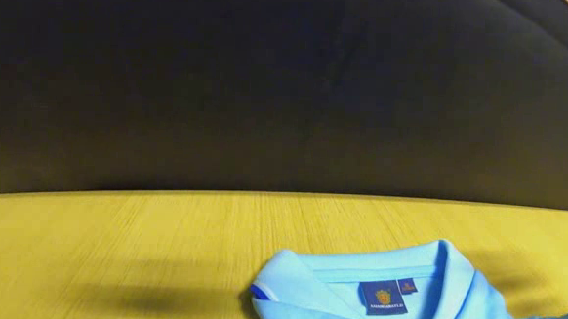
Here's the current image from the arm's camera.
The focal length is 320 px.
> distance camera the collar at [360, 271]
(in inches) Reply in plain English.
Looks like 7.5 inches.
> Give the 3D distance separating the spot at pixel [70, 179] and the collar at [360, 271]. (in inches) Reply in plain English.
That's roughly 10.7 inches.
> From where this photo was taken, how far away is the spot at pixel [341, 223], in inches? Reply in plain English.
Roughly 9.9 inches from the viewpoint.
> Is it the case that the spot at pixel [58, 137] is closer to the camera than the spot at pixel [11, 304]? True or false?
False.
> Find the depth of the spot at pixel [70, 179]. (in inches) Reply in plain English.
Roughly 9.9 inches from the viewpoint.
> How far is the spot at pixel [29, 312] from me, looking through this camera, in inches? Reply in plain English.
Maybe 5.0 inches.
